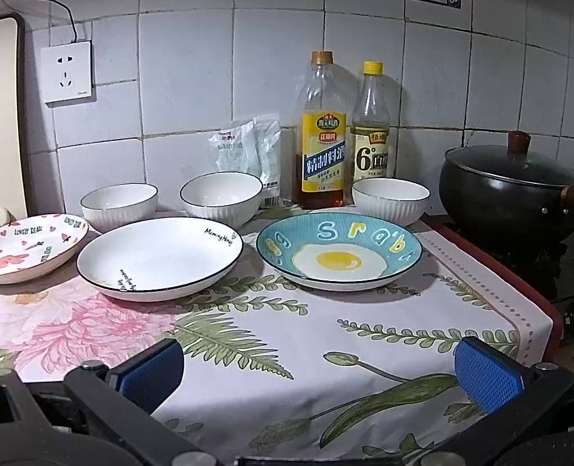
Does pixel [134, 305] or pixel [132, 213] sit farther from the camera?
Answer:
pixel [132, 213]
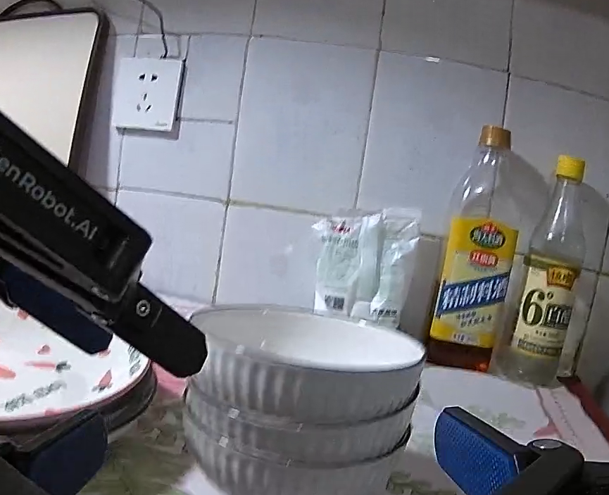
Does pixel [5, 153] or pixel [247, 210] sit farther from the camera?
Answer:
pixel [247, 210]
